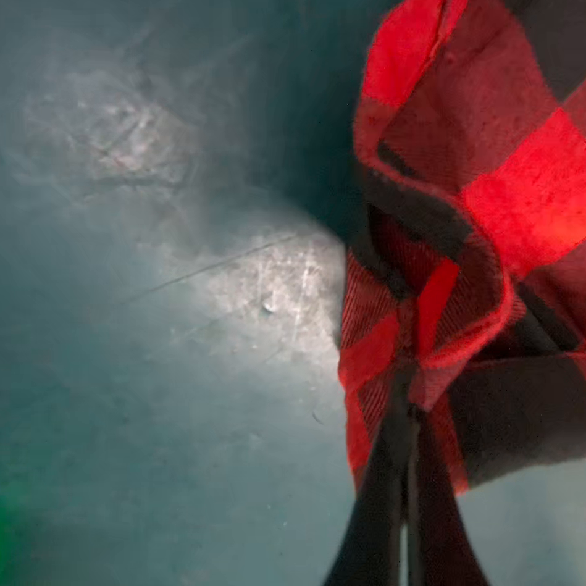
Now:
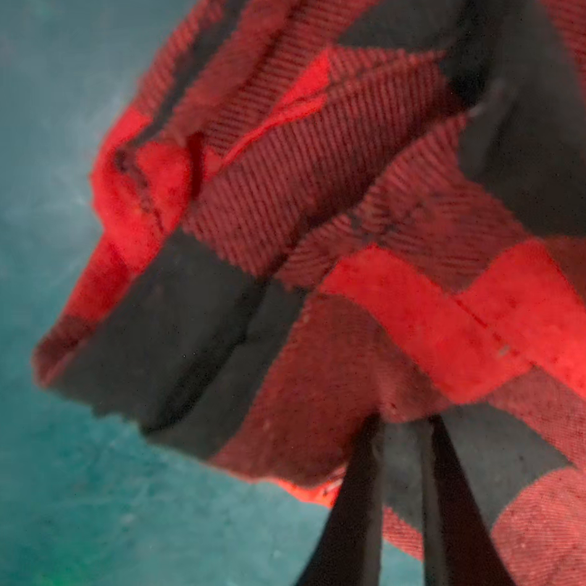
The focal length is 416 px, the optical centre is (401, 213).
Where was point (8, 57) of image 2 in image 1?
out of view
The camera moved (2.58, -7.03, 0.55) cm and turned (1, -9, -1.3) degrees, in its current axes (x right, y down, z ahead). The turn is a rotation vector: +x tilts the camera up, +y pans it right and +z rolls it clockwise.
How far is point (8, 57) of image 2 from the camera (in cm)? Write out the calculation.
Match in image 1: out of view, so can't triangulate
Estimated depth ≈ 6.0 cm
